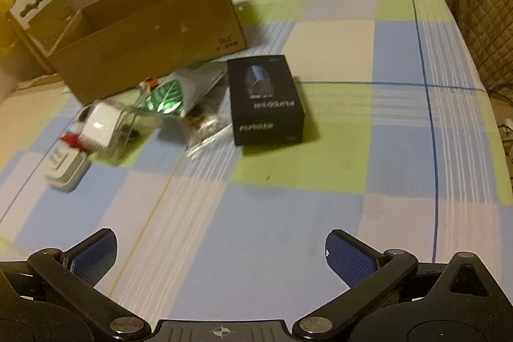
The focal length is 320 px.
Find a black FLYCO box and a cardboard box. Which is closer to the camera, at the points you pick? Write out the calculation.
Black FLYCO box: at (265, 103), depth ≈ 33.7 cm
Cardboard box: at (165, 23), depth ≈ 46.4 cm
Depths: 33.7 < 46.4
Closer to the camera: black FLYCO box
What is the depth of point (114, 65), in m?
0.512
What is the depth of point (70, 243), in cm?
35.8
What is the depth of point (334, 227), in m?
0.274
